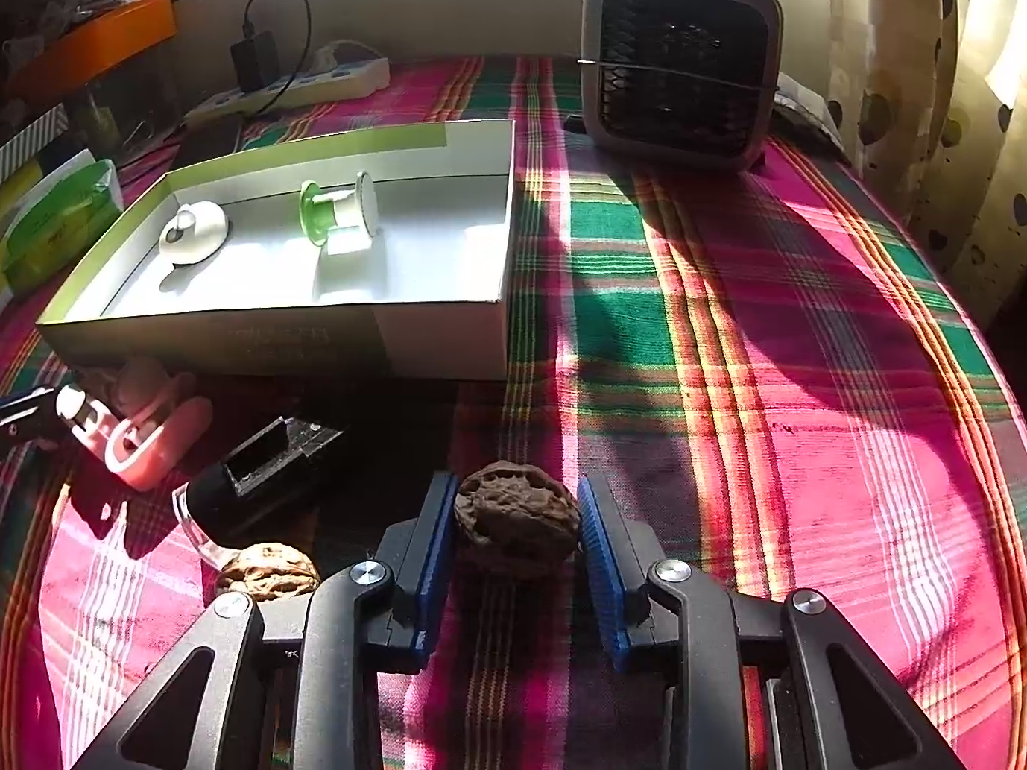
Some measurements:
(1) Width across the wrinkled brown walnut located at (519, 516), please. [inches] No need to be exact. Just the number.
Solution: 1
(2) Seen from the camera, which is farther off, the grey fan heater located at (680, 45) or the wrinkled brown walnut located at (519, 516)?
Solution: grey fan heater
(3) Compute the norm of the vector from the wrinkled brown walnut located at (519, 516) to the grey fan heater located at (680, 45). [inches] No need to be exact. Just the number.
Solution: 10
